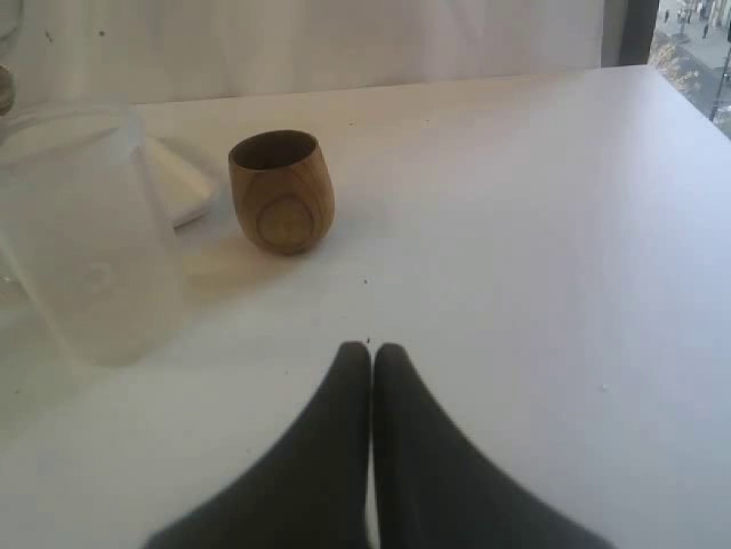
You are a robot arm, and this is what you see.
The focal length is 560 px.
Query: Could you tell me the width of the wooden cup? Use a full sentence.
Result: The real width of the wooden cup is roughly 3.1 inches.
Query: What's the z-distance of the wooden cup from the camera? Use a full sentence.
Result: Seen from the camera, the wooden cup lies at a depth of 16.6 inches.
